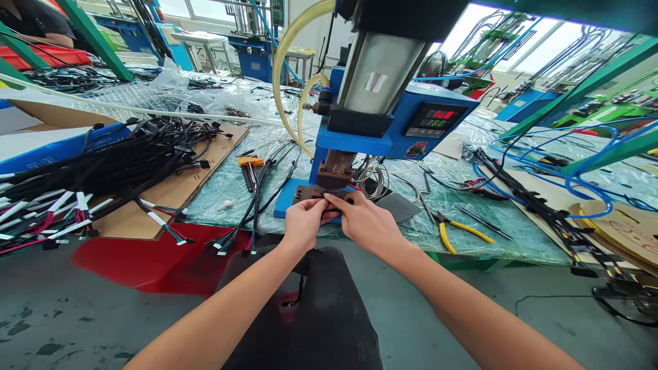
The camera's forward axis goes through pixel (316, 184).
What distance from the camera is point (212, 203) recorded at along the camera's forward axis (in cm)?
34.6

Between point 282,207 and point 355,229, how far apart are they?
164mm

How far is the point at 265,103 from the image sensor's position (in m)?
0.82

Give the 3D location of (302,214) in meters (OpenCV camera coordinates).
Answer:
(-0.023, 0.066, 0.266)

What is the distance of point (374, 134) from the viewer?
6.63 inches

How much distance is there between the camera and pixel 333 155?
0.23 metres

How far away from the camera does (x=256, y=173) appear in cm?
43.4

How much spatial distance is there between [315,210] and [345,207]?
5.1 centimetres

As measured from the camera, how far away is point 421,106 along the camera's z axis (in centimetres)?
17.3

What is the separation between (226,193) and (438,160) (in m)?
0.73

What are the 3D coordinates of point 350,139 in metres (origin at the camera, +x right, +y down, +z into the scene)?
(0.035, -0.061, 0.168)

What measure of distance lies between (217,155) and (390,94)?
0.46 m

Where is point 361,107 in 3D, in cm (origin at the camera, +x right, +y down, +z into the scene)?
(4.3, -9.9, 15.6)

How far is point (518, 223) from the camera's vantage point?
415 millimetres

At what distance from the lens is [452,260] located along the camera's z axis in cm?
101.2

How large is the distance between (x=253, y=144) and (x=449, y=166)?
0.71 metres

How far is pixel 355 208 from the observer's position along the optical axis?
25.8cm
